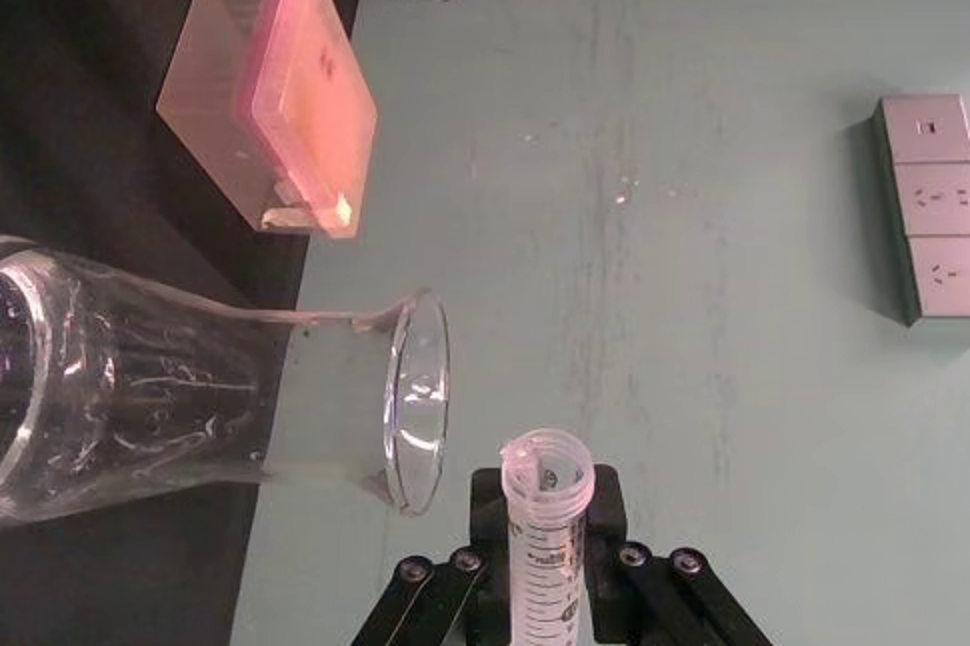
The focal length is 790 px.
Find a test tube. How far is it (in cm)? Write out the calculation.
Position in the image: (547, 533)
Edge pixels: (509, 539), (585, 539)
Apparent size = 585 − 509 = 76 px
Actual size ≈ 1.4 cm
Distance from the camera = focal length × actual size ÷ apparent size = 790 × 1.4 ÷ 76 = 14.6 cm
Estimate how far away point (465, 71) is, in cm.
93.6
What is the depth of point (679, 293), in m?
0.796
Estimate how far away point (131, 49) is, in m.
0.307
